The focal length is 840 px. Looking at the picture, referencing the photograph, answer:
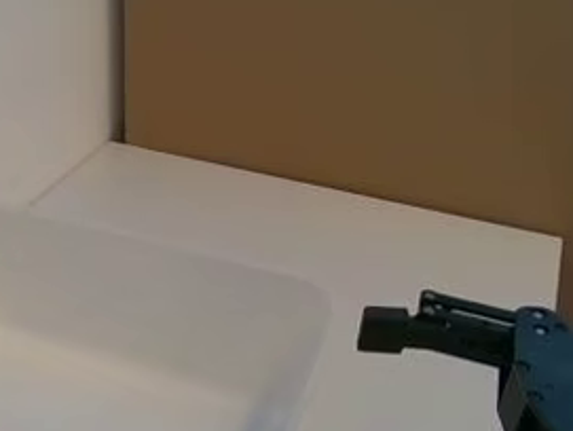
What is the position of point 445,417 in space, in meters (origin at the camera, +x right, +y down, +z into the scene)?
(0.111, 0.144, 0.610)

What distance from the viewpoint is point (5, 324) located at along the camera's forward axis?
621 mm

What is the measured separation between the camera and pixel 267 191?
2.866 feet

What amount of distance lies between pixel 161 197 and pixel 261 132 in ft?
0.42

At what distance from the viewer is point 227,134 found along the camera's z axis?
0.90 m

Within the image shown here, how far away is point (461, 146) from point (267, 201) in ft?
0.64

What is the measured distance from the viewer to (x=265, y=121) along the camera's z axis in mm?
879

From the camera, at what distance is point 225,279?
0.56 meters

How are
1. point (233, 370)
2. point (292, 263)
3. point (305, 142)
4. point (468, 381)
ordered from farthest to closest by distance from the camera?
point (305, 142) > point (292, 263) > point (468, 381) > point (233, 370)

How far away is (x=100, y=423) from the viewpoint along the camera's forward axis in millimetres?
565

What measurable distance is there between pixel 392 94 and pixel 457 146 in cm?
8.1

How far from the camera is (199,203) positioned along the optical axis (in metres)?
0.84

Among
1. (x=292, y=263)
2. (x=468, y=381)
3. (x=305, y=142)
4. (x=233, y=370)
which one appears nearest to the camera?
(x=233, y=370)

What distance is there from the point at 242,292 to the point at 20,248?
0.17 m

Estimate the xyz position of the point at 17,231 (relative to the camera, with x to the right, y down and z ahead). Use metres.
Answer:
(-0.194, 0.011, 0.583)

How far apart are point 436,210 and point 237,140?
8.57 inches

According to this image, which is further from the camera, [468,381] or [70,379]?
[468,381]

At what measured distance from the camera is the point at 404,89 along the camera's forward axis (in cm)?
82.2

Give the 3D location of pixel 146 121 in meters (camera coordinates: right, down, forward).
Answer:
(-0.157, -0.105, 0.923)

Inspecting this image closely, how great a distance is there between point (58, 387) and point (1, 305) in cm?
8.2

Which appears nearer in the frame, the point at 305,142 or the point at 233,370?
the point at 233,370

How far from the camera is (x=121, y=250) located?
568 mm

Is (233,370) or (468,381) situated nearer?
(233,370)
